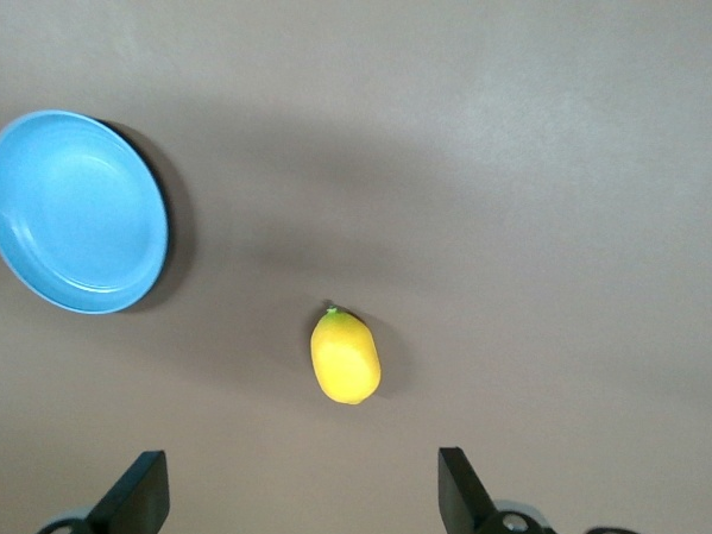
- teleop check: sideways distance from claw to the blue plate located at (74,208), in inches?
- 9.7 in left
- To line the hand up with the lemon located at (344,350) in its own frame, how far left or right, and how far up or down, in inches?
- 0.8 in right, 0.9 in down
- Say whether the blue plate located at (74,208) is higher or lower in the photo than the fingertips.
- higher
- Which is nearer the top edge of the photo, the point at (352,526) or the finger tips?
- the finger tips
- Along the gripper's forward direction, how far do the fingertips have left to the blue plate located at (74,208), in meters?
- 0.311 m
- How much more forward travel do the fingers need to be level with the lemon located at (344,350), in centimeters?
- 23.8 cm
